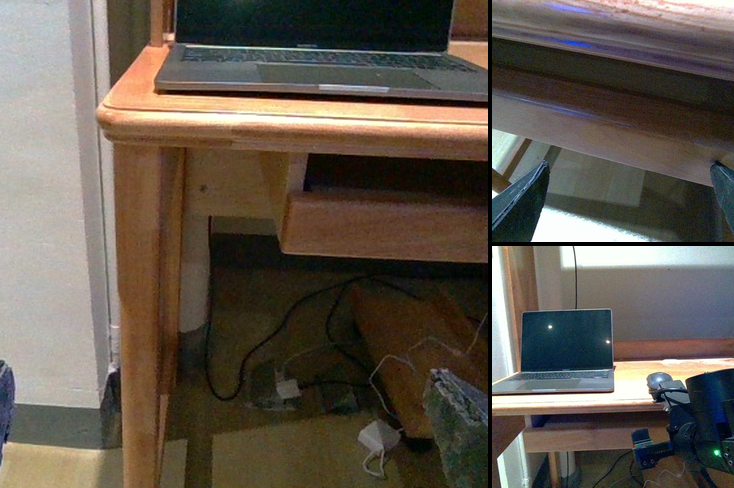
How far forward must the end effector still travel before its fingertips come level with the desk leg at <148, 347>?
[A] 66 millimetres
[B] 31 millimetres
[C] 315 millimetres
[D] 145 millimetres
C
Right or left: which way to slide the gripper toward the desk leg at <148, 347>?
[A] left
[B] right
A
